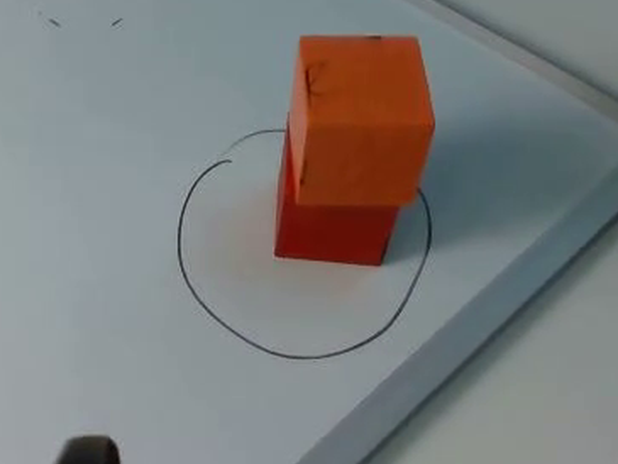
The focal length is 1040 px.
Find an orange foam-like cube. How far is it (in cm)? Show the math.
Pixel: (361, 121)
Endpoints: (360, 36), (360, 205)
Span in pixels = 205 - 36 = 169 px
True span ≈ 7.0 cm
Depth = focal length · true span / span in pixels = 1040 · 7.0 / 169 = 43.1 cm
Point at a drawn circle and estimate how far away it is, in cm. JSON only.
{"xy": [293, 310], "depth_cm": 46.5}
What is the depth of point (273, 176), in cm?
51.7
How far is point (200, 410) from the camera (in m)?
0.432
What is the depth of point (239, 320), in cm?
46.0
